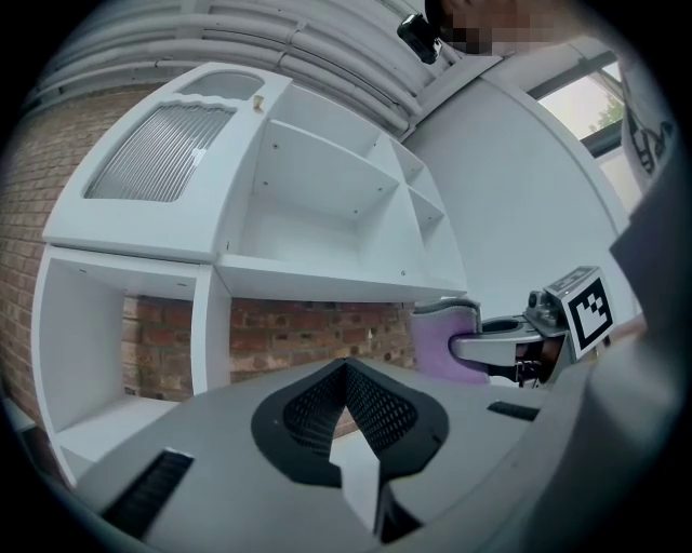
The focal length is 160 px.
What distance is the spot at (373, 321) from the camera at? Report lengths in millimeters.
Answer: 659
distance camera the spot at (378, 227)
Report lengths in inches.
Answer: 20.5
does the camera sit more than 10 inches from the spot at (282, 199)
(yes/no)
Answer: Yes
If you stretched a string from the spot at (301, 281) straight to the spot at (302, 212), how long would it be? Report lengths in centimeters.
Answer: 36.2
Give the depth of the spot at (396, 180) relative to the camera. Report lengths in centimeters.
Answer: 43.7
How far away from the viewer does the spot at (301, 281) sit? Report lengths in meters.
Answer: 0.240
